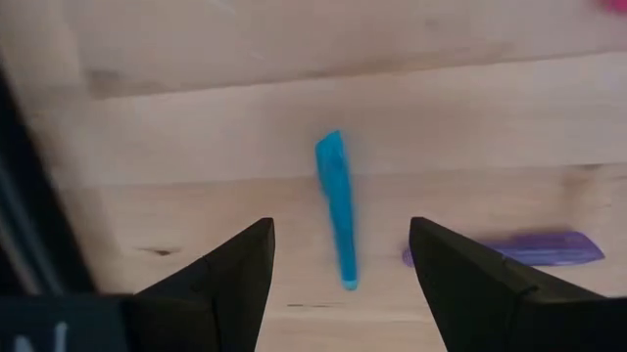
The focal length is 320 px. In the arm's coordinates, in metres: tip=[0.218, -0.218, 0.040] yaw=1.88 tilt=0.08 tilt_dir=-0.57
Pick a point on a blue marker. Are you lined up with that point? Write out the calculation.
Blue marker: pixel (331, 159)
Going straight down, the gripper lands at: (343, 179)
Gap right in the image ≈ -0.006 m
Gap up in the image ≈ 0.010 m
Image right, in the arm's axes = (cos(yaw), sin(yaw)) = (cos(1.88), sin(1.88)) = (-0.304, 0.953)
Image up, in the arm's axes = (-sin(yaw), cos(yaw)) = (-0.953, -0.304)
Move = gap right × image right + gap up × image up = -0.006 × (-0.304, 0.953) + 0.010 × (-0.953, -0.304) = (-0.008, -0.009) m
Goal = tip + move = (0.218, -0.218) + (-0.008, -0.009) = (0.210, -0.227) m
Length of the move = √((-0.008)² + (-0.009)²) = 0.012 m
Lined up (within 0.02 m)? 0.012 < 0.02, so yes
